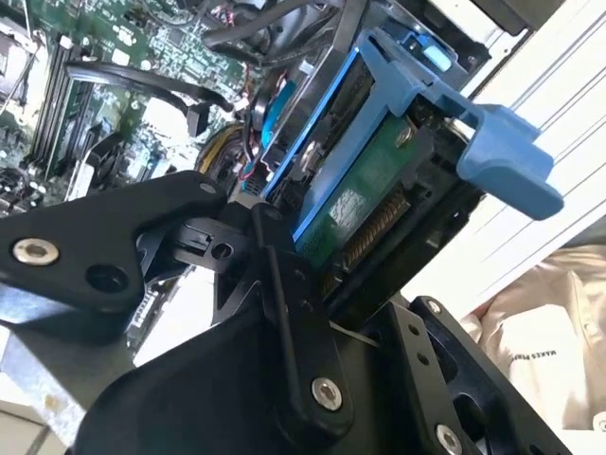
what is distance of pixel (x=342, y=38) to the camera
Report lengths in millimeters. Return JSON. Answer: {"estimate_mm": 193}
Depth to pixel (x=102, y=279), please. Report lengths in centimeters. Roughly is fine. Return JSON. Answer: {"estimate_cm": 7}
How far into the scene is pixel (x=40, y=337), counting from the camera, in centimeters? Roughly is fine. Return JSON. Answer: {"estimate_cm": 6}
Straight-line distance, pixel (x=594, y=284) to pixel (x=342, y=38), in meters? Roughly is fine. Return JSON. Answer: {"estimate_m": 0.70}
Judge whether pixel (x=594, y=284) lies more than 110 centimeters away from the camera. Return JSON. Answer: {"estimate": false}
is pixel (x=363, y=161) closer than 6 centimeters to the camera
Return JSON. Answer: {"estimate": false}
